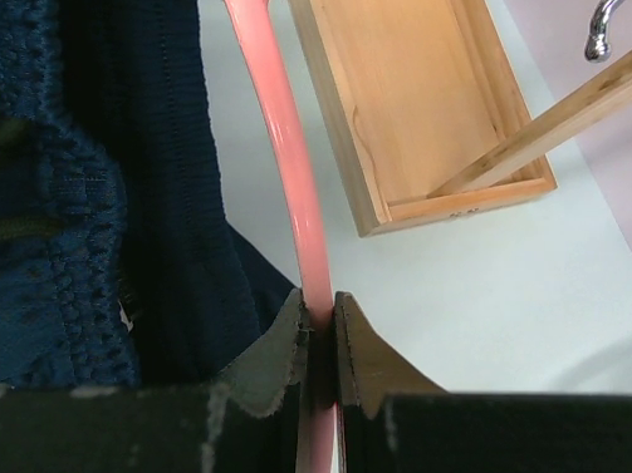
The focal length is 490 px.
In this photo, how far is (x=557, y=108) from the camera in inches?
14.52

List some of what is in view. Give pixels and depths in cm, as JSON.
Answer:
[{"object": "tray", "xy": [411, 90], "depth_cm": 59.4}]

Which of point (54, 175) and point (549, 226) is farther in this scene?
point (549, 226)

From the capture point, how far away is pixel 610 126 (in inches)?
23.75

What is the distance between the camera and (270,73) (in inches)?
4.38

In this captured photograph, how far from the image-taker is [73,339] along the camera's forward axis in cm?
14.8

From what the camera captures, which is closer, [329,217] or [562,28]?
[329,217]

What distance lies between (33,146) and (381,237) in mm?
425

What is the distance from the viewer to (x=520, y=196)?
54.8 centimetres

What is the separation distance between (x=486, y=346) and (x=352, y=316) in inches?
18.17

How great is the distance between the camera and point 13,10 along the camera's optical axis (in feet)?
0.396

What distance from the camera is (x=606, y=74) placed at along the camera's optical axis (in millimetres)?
325

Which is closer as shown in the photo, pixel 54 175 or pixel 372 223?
pixel 54 175

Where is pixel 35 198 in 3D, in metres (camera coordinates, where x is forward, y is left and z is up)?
(0.144, 0.081, 0.011)

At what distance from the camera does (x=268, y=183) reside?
517 mm

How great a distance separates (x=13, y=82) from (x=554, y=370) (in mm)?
580

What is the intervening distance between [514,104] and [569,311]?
25.7 centimetres

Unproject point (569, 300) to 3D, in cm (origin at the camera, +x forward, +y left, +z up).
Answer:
(58.0, -30.6, -7.7)
